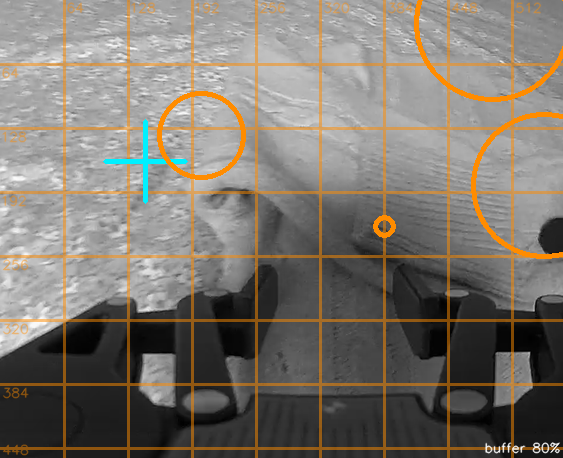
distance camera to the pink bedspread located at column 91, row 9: 12.8 inches
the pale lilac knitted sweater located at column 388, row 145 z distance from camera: 9.1 inches
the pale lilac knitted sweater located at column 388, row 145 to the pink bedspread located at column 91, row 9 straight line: 11.1 inches
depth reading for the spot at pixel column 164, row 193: 8.0 inches
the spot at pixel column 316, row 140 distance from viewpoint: 9.0 inches
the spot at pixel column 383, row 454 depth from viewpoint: 2.1 inches
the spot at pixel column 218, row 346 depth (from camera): 3.3 inches
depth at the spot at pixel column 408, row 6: 17.1 inches
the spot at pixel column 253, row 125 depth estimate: 8.8 inches
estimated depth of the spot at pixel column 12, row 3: 12.7 inches
